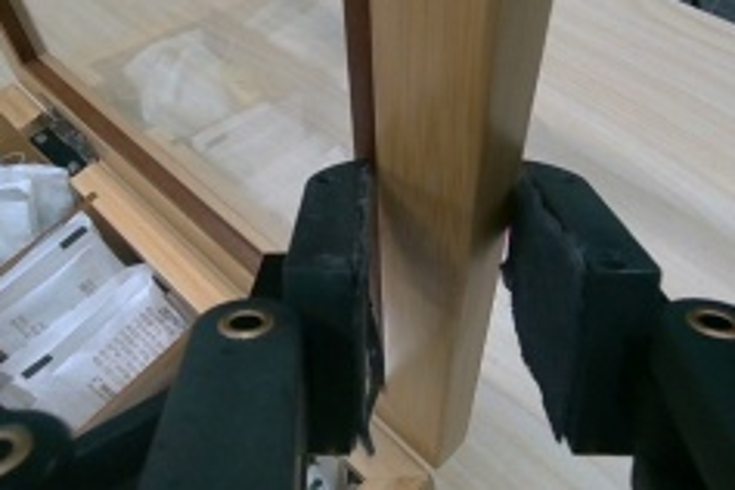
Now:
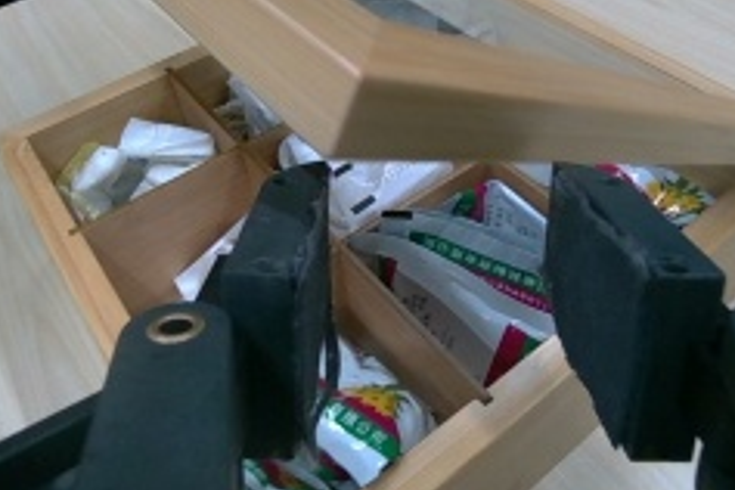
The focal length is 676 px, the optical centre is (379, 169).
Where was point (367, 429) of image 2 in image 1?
out of view
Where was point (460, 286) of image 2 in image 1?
out of view
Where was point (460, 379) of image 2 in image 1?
out of view
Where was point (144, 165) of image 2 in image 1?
out of view
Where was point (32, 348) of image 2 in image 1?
out of view
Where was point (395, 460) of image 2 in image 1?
out of view
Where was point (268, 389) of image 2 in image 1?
on the gripper
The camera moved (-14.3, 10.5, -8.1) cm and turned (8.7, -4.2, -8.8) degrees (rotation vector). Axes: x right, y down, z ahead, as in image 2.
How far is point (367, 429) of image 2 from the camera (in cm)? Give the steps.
In image 1: out of view, so can't triangulate
Estimated depth ≈ 17.9 cm
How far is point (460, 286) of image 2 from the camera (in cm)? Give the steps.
In image 1: out of view, so can't triangulate
Estimated depth ≈ 21.8 cm
